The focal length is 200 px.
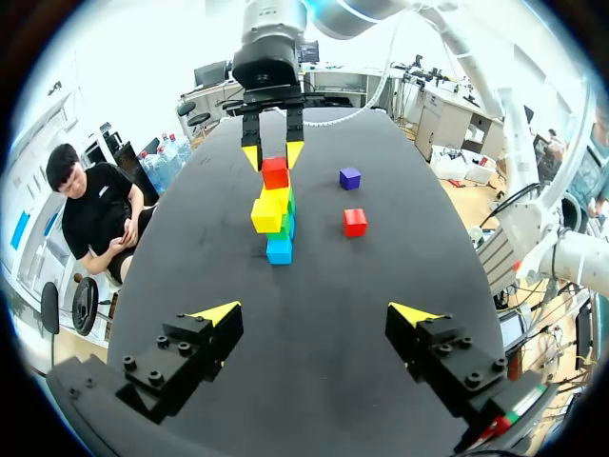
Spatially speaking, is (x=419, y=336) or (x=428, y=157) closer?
(x=419, y=336)

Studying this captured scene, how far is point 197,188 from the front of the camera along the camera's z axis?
0.410 metres

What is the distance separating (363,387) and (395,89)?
303.0 centimetres

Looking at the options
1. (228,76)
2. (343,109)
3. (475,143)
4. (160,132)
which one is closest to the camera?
(343,109)

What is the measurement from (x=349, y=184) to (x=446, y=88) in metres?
2.927

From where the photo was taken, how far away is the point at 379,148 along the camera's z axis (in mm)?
487

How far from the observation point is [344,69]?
1858mm

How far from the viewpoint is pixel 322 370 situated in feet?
0.640

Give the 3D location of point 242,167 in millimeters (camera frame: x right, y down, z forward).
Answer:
(-174, -160, 448)

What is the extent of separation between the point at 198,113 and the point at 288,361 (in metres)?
3.680

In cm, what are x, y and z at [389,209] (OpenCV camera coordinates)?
(13.9, -4.2, 34.6)

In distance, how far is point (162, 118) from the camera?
173.2 centimetres

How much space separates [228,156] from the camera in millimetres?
489

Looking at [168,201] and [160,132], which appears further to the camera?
[160,132]

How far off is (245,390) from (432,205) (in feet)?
1.458

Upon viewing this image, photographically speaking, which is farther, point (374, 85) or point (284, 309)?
point (374, 85)

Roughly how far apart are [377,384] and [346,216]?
238mm

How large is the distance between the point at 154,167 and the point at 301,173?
1.827 metres

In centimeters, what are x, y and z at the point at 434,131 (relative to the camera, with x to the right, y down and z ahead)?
(121.3, -101.4, 155.8)

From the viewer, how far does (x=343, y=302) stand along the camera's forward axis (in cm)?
24.9

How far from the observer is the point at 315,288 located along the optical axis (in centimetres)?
26.2

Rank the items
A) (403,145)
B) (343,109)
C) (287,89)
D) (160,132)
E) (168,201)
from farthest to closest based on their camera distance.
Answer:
(160,132) → (343,109) → (403,145) → (168,201) → (287,89)

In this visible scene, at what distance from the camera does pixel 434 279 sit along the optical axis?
25.8 cm
